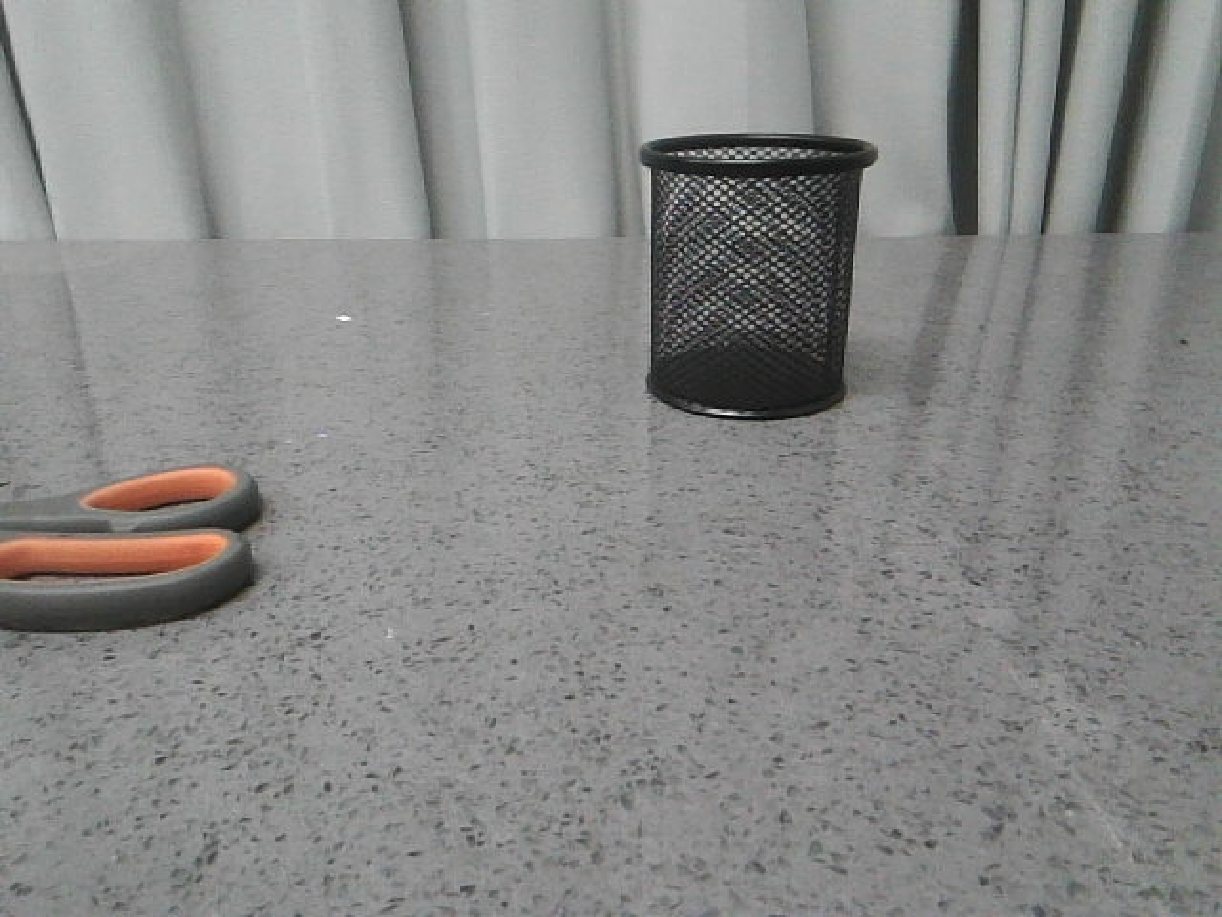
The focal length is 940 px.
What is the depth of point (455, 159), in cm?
70.0
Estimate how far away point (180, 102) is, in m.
0.649
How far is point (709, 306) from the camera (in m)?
0.348
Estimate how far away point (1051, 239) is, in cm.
70.4
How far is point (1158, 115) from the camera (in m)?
0.670
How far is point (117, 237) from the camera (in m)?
0.668
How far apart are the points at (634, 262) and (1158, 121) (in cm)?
38.8
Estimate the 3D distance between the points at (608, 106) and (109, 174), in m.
0.355
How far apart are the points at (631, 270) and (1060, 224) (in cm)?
32.4
